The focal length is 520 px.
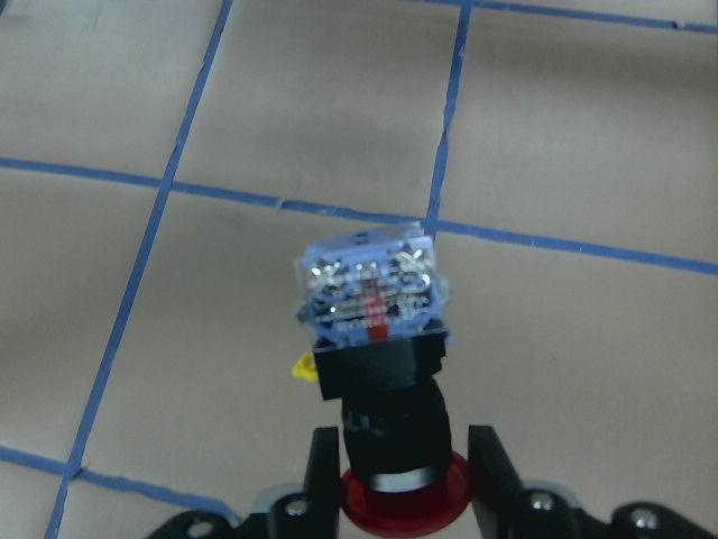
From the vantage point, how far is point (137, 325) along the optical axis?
0.43 m

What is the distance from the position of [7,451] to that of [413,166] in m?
0.40

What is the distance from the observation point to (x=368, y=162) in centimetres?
46.3

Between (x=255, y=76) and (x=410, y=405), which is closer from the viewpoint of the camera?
(x=410, y=405)

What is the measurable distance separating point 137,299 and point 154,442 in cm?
11.8

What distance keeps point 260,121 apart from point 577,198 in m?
0.29

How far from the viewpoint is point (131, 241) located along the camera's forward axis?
0.45m

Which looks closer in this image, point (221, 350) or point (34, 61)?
point (221, 350)

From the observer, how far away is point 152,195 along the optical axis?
46.6 centimetres

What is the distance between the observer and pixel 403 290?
0.389 ft

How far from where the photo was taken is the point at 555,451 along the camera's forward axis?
14.94 inches

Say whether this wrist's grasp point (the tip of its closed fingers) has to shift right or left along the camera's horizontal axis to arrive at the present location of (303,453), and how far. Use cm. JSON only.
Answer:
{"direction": "left", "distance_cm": 5.6}

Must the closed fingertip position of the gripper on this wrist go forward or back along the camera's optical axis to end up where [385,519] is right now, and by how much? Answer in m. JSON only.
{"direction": "back", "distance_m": 0.029}

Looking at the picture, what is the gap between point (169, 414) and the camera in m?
0.40

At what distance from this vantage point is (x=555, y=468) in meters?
0.38

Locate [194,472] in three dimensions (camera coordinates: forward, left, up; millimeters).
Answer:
(390, 125, -150)

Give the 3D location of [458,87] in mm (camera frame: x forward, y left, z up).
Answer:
(482, -89, 171)

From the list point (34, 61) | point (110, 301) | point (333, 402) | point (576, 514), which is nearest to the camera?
point (576, 514)

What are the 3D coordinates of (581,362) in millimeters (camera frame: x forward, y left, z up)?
(399, -168, -69)

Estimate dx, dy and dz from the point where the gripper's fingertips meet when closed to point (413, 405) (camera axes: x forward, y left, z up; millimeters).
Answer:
(-35, 0, 25)

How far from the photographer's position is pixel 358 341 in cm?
11.9

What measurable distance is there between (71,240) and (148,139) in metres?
0.12

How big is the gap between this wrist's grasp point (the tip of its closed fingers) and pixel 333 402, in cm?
24.6

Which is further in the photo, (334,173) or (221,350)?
(334,173)

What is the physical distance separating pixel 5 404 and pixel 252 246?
0.763ft

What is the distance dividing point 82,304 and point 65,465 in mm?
127

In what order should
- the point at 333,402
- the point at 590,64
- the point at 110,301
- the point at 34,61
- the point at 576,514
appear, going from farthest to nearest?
the point at 34,61
the point at 590,64
the point at 110,301
the point at 333,402
the point at 576,514
